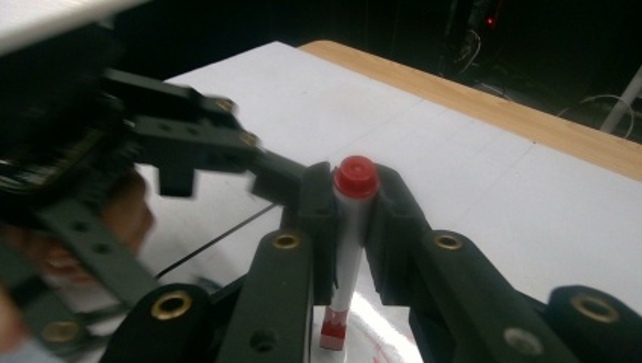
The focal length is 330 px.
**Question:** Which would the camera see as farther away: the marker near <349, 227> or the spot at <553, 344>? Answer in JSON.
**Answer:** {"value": "marker near <349, 227>"}

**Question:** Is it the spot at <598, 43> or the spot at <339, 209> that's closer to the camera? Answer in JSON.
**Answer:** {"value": "spot at <339, 209>"}

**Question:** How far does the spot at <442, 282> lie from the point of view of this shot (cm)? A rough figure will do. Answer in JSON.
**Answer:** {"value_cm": 6}

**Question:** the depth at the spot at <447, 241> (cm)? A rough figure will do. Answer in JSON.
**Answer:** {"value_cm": 7}

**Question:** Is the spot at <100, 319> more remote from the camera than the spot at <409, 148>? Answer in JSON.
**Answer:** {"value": false}

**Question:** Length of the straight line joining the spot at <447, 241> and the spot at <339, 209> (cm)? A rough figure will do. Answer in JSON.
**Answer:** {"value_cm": 3}

